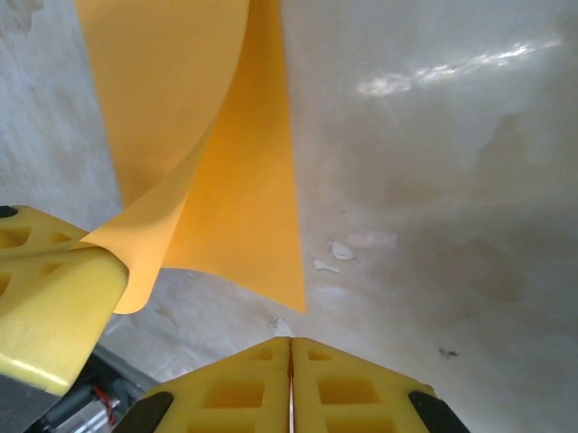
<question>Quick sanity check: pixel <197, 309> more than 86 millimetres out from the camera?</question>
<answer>Yes</answer>
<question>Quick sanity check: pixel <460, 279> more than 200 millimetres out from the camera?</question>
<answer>No</answer>
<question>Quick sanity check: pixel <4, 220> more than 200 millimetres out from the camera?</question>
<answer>No</answer>
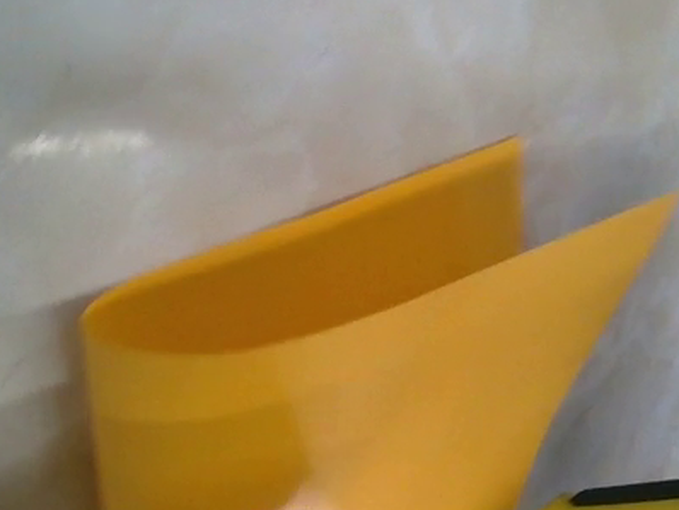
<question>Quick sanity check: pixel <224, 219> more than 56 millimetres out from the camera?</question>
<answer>Yes</answer>
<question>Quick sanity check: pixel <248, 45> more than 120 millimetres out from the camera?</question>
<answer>No</answer>
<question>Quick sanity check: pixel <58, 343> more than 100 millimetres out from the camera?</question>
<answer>No</answer>
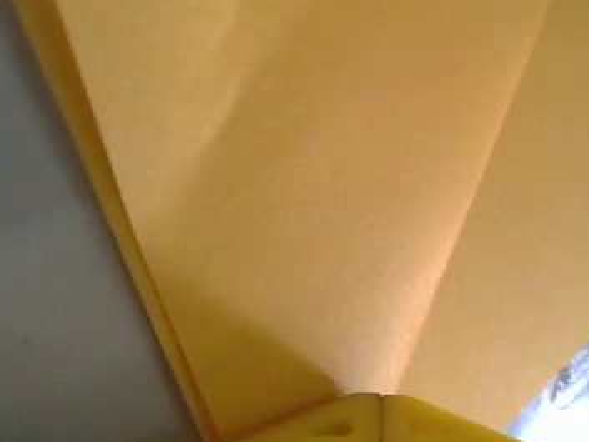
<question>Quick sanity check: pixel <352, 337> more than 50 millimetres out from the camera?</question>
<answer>Yes</answer>
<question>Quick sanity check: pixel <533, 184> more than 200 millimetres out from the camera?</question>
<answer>No</answer>
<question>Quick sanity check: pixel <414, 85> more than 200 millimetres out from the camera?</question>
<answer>No</answer>
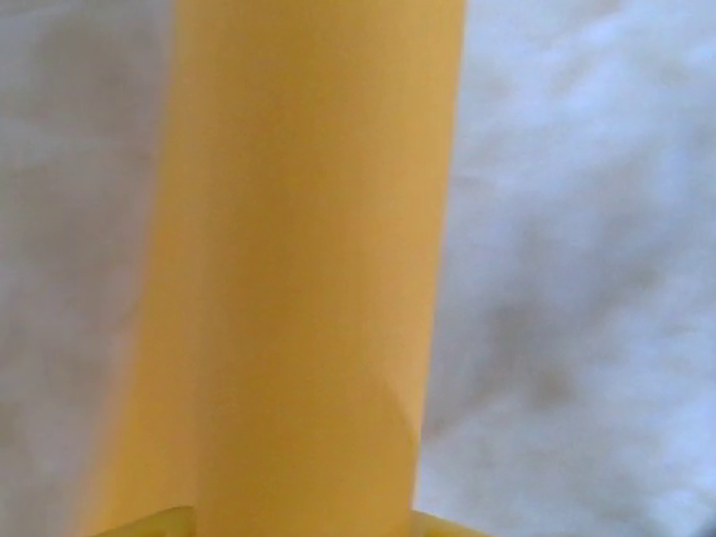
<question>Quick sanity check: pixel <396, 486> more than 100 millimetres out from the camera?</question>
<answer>No</answer>
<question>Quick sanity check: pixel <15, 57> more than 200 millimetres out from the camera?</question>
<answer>No</answer>
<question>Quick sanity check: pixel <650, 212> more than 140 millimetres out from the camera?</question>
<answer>Yes</answer>
